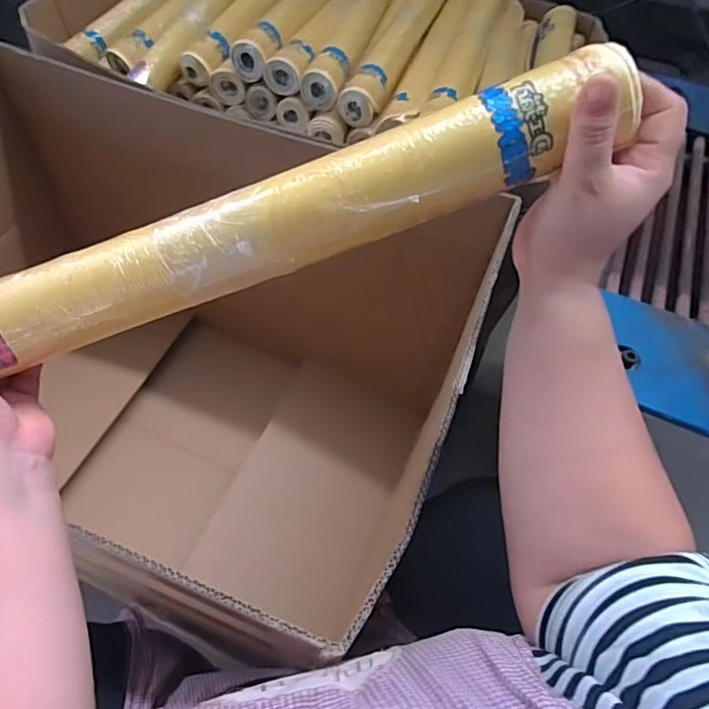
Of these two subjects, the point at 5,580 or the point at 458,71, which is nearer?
the point at 5,580

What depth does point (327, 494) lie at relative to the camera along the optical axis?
3.580 feet

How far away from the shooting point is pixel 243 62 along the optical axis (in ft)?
2.864

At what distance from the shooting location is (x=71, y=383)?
0.989 meters

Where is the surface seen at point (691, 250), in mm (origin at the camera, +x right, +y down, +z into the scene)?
(409, -126, 664)

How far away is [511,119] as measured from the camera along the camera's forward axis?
308 mm

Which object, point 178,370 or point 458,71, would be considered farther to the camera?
point 178,370

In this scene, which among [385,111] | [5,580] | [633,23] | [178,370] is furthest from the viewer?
[633,23]

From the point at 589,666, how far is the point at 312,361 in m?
0.940

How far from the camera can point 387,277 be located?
3.879ft

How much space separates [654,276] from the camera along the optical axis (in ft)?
2.053

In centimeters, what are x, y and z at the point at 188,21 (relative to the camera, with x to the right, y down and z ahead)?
(-30.5, -60.8, 94.6)

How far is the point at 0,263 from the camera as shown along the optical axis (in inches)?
39.07

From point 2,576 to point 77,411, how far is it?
767 millimetres

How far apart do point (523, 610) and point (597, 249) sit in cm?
25.3

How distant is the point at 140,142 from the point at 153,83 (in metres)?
0.162

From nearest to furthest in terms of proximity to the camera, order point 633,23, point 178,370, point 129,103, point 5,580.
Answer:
point 5,580 → point 129,103 → point 178,370 → point 633,23

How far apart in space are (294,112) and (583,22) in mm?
634

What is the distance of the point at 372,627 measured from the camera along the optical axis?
58.0 centimetres

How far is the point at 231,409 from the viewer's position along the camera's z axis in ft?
3.766

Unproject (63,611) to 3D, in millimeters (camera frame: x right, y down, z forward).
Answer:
(-198, 175, 333)

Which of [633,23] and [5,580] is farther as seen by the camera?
[633,23]

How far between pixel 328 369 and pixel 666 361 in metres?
0.747
